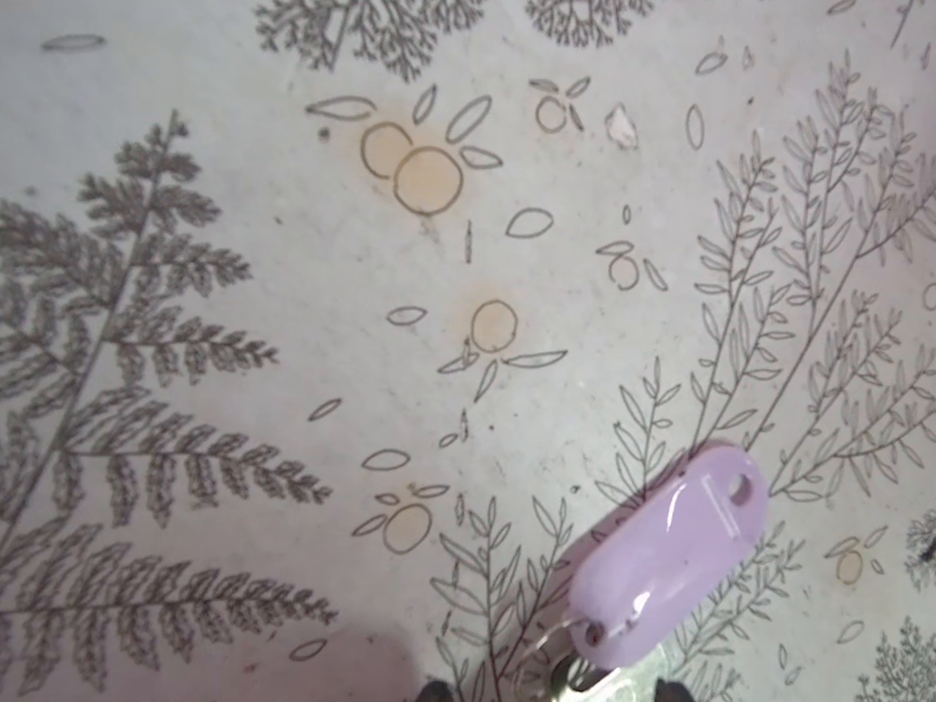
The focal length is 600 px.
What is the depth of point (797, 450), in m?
0.129
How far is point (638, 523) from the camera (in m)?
0.111
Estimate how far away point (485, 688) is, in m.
0.104
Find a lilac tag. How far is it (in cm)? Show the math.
Pixel: (669, 554)
Edge pixels: (576, 647), (756, 467)
Apparent size = √((756 - 576)² + (647 - 467)²) = 255 px
Physical size ≈ 4.8 cm
Depth = focal length · physical size / apparent size = 600 · 4.8 / 255 = 11.3 cm
